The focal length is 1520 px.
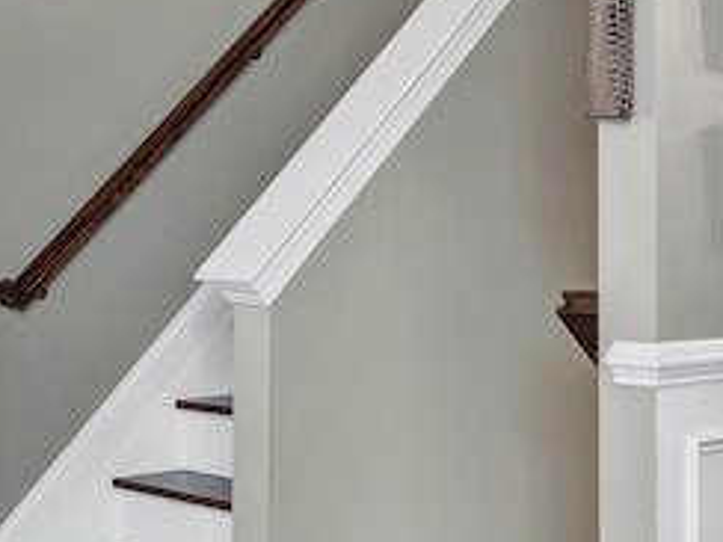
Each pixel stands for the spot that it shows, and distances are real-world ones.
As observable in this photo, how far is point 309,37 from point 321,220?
1.55 metres

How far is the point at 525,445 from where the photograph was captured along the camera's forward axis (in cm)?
401

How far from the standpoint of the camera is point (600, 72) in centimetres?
288

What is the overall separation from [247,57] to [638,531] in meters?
2.31

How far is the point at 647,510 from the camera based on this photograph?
9.42 ft

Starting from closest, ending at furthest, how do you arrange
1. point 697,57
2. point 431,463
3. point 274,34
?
point 697,57 → point 431,463 → point 274,34

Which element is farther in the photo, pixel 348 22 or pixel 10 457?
pixel 348 22

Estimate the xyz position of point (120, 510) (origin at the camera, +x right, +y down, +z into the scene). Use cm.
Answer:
(-70, 70, 441)

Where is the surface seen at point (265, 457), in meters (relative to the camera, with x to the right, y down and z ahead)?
(-0.22, 0.42, 3.45)

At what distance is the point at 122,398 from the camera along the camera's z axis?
442cm

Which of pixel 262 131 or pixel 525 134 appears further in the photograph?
pixel 262 131

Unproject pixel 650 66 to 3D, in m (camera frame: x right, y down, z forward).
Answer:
(0.53, -0.38, 2.87)

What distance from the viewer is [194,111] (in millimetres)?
4578

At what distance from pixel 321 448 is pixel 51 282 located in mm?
1161

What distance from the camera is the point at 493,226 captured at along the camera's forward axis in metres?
3.90

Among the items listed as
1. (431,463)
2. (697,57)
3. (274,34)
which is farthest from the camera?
(274,34)

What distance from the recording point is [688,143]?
9.58 feet

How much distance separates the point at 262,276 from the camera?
3.44m

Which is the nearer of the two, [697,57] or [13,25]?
[697,57]

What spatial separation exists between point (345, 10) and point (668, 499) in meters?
2.55

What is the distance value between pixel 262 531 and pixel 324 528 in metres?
0.18

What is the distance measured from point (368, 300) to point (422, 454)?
0.42m

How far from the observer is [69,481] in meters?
4.31
